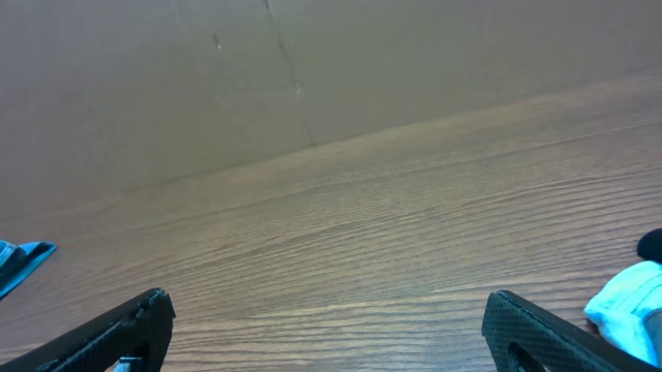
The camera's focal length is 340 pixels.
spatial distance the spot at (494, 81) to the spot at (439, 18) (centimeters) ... 14.3
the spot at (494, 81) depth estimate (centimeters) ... 55.6
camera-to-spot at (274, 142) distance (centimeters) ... 64.1
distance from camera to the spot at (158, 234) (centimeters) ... 52.8
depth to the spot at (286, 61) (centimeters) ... 56.0
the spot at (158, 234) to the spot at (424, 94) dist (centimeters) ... 49.4
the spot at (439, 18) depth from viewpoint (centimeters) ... 51.3
